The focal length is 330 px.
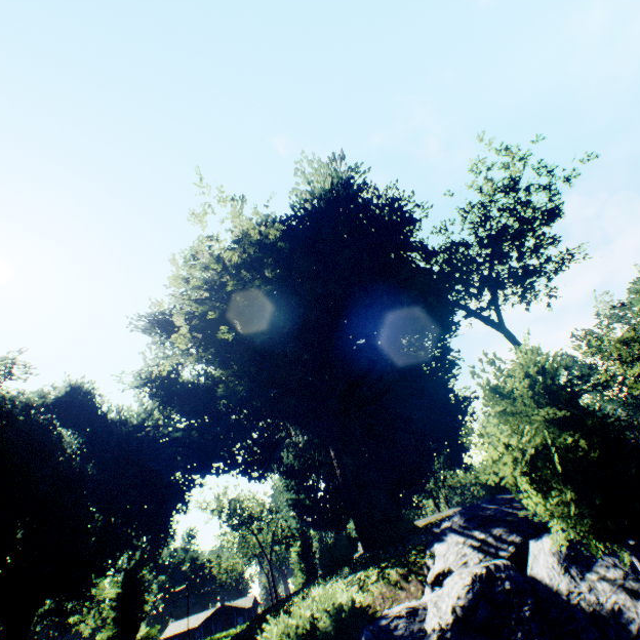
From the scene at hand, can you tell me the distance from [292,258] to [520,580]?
18.7 metres

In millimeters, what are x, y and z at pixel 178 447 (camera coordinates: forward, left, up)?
(26945, 11623, -10536)

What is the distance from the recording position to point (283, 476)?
3783cm

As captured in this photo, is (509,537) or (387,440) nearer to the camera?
(509,537)

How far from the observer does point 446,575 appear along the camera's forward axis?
843 centimetres

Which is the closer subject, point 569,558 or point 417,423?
point 569,558

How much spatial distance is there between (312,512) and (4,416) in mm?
30236

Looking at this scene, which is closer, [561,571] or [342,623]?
[561,571]

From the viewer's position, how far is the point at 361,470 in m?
24.8

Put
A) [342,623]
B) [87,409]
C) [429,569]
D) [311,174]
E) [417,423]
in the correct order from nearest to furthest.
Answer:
[342,623] < [429,569] < [311,174] < [87,409] < [417,423]

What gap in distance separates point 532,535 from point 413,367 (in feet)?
89.2

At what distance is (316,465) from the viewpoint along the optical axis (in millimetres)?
37457

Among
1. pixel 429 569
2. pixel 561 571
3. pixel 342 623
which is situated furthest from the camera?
pixel 429 569

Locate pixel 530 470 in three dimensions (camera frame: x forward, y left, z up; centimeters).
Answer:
(549, -352, -251)

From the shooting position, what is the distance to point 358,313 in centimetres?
2835

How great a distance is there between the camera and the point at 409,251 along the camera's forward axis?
23193mm

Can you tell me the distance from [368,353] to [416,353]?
1558 cm

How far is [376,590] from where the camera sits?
931 cm

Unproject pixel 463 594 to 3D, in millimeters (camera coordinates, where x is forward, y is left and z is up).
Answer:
(7398, -3237, -6201)

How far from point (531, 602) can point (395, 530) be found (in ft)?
49.3

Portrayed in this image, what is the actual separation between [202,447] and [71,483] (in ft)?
42.7

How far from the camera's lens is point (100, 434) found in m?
30.4

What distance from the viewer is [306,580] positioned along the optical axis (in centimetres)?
5817
